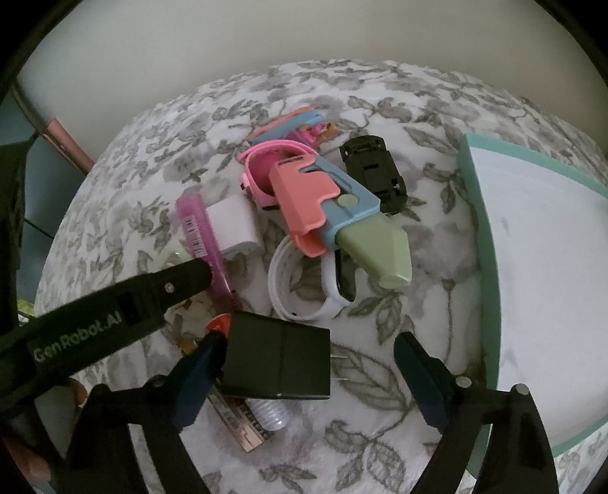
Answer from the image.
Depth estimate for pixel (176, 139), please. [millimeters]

287 millimeters

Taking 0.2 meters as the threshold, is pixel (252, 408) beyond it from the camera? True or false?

false

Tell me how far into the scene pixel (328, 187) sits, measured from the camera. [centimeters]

11.7 centimeters

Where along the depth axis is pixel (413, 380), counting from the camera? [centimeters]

8.4 centimeters

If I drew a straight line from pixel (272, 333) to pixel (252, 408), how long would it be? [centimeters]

5.2 centimeters

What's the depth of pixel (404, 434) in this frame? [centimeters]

10.2 centimeters

